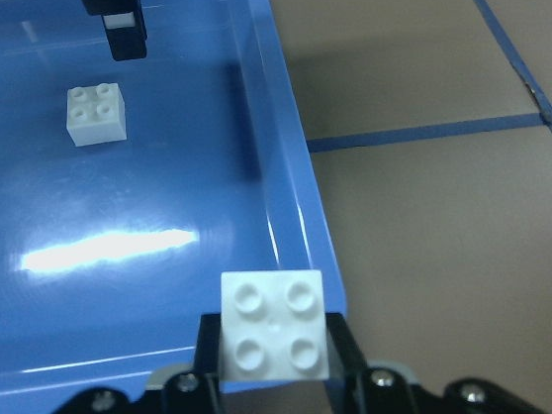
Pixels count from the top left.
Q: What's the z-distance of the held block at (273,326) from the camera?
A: The held block at (273,326) sits about 13.7cm away.
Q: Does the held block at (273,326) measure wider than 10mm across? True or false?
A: true
